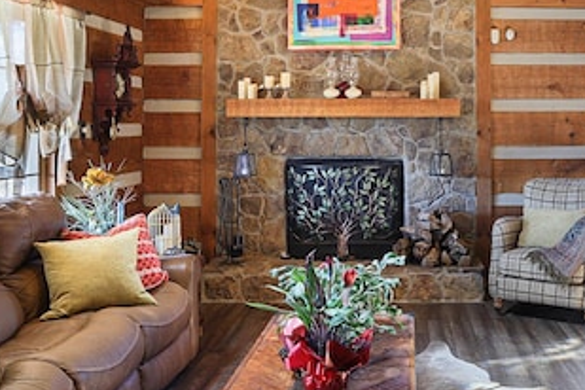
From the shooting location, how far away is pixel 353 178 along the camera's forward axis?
5932 millimetres

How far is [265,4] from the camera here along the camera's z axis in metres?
6.02

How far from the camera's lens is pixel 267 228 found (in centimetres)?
615

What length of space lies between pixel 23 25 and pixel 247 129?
2.16 metres

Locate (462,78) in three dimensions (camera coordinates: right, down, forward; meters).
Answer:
(1.46, -1.00, 5.81)

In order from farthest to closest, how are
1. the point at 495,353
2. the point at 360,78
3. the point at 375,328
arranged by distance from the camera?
the point at 360,78 > the point at 495,353 > the point at 375,328

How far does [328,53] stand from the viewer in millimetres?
5952

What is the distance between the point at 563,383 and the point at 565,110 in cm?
286

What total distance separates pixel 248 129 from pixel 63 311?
289 cm

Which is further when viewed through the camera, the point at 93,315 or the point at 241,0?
the point at 241,0

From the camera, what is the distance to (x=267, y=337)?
3166 mm

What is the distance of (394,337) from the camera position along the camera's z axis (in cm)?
315

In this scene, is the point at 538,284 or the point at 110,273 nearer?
the point at 110,273

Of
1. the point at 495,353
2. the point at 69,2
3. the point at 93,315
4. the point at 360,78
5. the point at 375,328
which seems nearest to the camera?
the point at 375,328

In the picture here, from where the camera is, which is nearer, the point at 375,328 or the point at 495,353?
the point at 375,328

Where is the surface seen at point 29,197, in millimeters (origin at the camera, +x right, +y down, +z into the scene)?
(-1364, 0, 4018)

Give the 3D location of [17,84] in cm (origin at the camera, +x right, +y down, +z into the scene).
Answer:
(-155, -65, 433)

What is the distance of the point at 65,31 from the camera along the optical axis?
480cm

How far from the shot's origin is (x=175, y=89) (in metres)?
6.27

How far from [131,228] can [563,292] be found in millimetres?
2856

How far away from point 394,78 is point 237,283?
2115 mm

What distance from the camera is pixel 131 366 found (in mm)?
3293

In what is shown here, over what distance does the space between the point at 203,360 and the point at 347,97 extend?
2.48 meters
